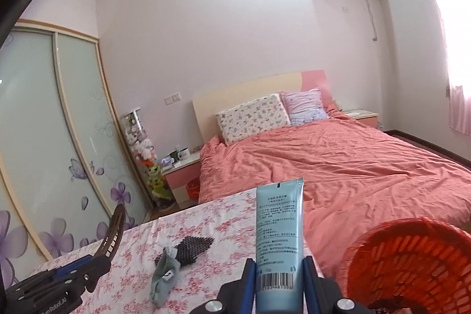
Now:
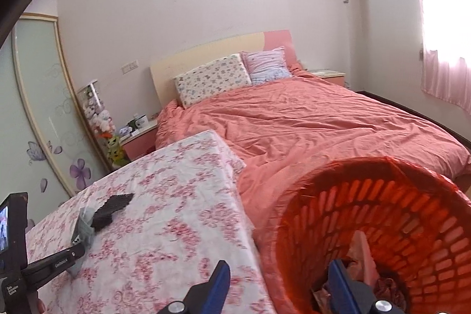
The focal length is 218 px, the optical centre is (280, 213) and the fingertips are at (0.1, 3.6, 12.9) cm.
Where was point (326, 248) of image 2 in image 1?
[371, 289]
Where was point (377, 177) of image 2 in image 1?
[415, 234]
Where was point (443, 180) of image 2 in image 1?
[465, 235]
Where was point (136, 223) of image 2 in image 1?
[223, 266]
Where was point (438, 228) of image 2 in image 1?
[460, 272]
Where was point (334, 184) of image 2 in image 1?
[383, 240]
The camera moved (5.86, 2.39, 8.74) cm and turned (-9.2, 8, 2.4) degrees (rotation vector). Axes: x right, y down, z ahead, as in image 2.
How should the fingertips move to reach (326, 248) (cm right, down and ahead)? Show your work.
Same point in image 1: (371, 289)
Lens distortion: too large to triangulate
Depth ≈ 37.6 cm
Right of the camera ≈ 8.2 cm
Down from the camera ≈ 6.2 cm
From the fingertips = (right, down, depth) - fingertips = (8.2, 6.2, 37.6) - (0.1, 3.6, 12.9) = (8.1, 2.6, 24.7) cm
Between the fingers? no
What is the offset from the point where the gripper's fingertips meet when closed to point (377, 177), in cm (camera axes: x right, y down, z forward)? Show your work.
Same point in image 1: (415, 234)
Lens distortion: too large to triangulate
Depth ≈ 29.8 cm
Right of the camera ≈ 14.5 cm
Down from the camera ≈ -5.3 cm
From the fingertips = (right, down, depth) - fingertips = (14.5, -5.3, 29.8) - (0.1, 3.6, 12.9) = (14.4, -8.9, 16.9) cm
Between the fingers? no
